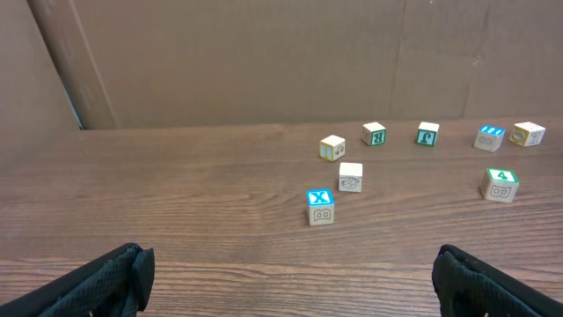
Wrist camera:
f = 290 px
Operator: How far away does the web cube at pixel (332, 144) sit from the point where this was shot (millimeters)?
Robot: Its depth is about 465 millimeters.
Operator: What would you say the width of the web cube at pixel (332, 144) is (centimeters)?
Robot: Approximately 3.9 centimeters.
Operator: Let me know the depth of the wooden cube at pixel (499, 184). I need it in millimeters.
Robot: Maybe 351 millimeters.
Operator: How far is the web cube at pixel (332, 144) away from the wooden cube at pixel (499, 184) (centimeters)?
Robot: My estimate is 22.6 centimeters.
